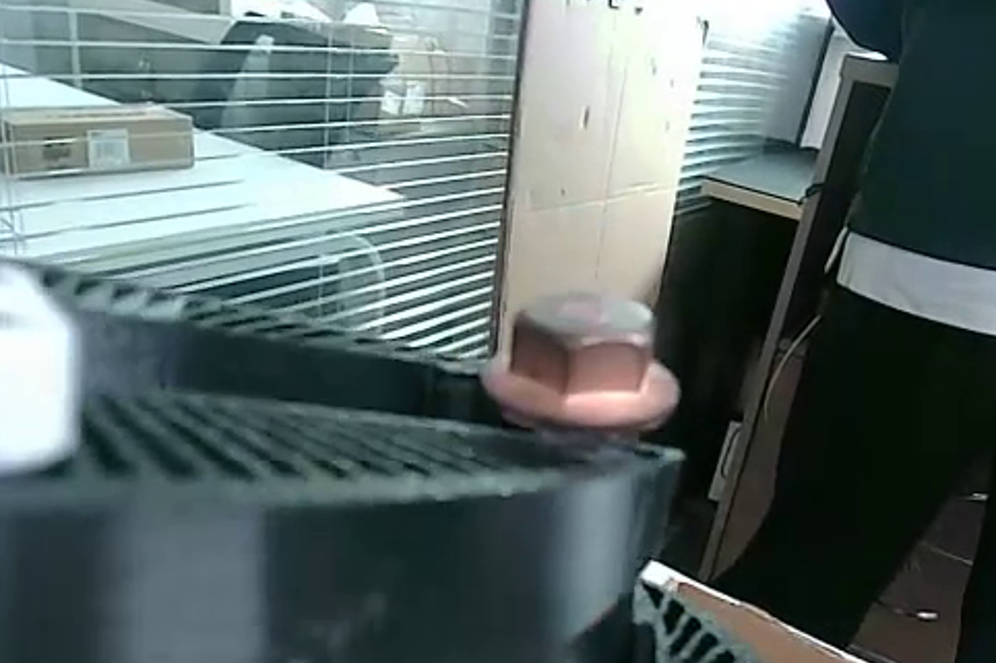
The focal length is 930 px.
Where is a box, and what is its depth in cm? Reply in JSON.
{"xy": [83, 139], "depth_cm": 72.0}
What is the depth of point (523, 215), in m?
1.087
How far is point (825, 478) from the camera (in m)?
0.914
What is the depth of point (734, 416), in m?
1.839
